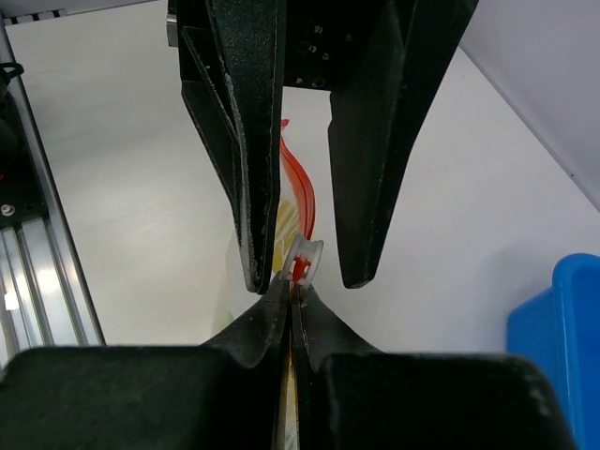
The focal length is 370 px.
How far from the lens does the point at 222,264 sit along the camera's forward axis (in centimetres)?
43.7

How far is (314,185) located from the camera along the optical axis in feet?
1.650

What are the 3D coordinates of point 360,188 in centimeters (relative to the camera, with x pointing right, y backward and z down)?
(1.7, -10.5, -1.1)

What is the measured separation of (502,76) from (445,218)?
351 millimetres

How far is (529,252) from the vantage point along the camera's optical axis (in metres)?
0.514

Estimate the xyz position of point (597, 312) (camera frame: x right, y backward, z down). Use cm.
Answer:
(35.1, -42.8, 10.0)

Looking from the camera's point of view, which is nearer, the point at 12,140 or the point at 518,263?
the point at 12,140

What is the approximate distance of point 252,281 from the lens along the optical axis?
0.105m

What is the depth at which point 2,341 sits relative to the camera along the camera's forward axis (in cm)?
36.3

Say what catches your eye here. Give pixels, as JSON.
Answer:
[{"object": "white slider", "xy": [306, 258]}]

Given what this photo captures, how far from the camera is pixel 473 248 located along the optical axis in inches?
19.73

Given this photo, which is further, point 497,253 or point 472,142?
point 472,142

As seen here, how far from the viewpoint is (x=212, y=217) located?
460mm

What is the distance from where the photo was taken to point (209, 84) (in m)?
0.124

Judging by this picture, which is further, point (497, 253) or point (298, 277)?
point (497, 253)

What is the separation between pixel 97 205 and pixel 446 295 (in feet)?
1.465

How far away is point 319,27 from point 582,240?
1.963 feet

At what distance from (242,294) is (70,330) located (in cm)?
18.1
